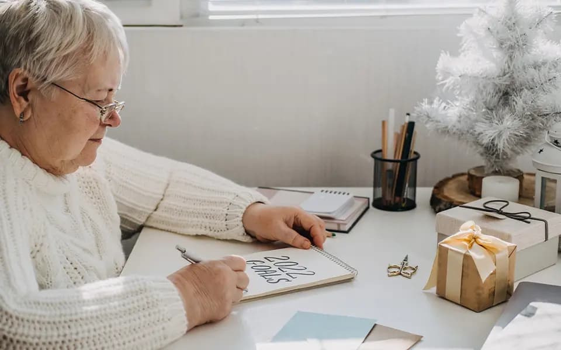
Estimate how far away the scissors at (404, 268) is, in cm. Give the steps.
Edges: (387, 267), (418, 267)
Real size across the view: about 5.6 cm
Size in the image = 418 - 387 = 31 px
Focal length: about 610 px
Distance = focal length * real size / size in the image = 610 * 5.6 / 31 = 110.2 cm
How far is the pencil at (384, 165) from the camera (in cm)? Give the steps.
Edges: (384, 120), (384, 201)
Real size across the view: about 19.5 cm
Size in the image = 201 - 120 = 81 px
Distance = focal length * real size / size in the image = 610 * 19.5 / 81 = 146.9 cm
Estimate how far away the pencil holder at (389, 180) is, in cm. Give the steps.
Edges: (380, 149), (380, 209)
Real size across the view: about 14.3 cm
Size in the image = 209 - 149 = 60 px
Distance = focal length * real size / size in the image = 610 * 14.3 / 60 = 145.4 cm
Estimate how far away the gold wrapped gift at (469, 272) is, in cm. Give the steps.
Edges: (436, 249), (514, 282)
Real size across the view: about 13.2 cm
Size in the image = sqrt((514 - 436)^2 + (282 - 249)^2) = 85 px
Distance = focal length * real size / size in the image = 610 * 13.2 / 85 = 94.7 cm
